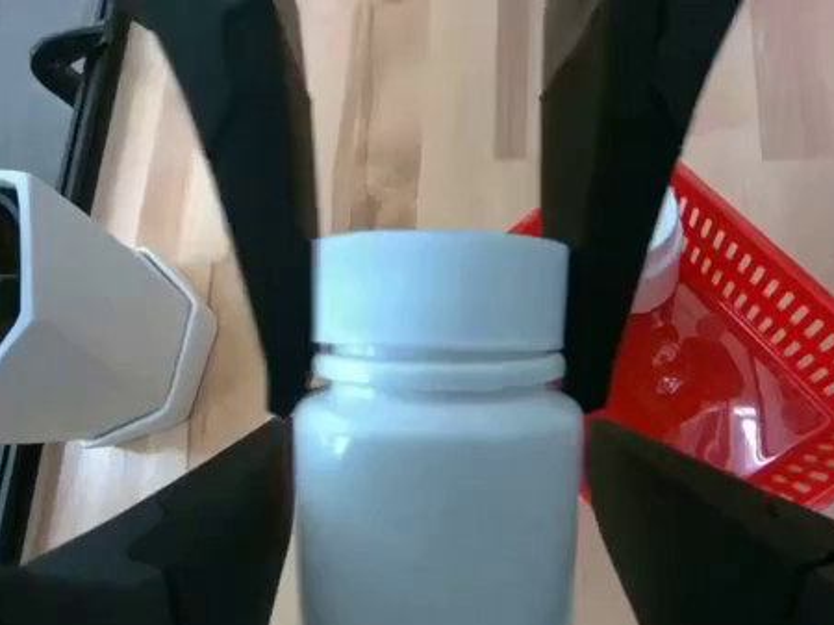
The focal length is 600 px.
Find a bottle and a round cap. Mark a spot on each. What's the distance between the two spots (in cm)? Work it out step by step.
Bottle: at (440, 427), depth: about 7.4 cm
Round cap: at (447, 290), depth: about 7.5 cm
Difference across the image: about 1.7 cm
Depth difference = 7.5 - 7.4 = 0.1 cm
Straight-line distance = sqrt(difference across the image^2 + depth difference^2) = sqrt(1.7^2 + 0.1^2) = 1.7 cm
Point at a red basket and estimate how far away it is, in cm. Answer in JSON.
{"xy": [760, 379], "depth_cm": 26.9}
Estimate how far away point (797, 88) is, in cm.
29.6
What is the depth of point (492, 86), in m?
0.36
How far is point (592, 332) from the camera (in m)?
0.09
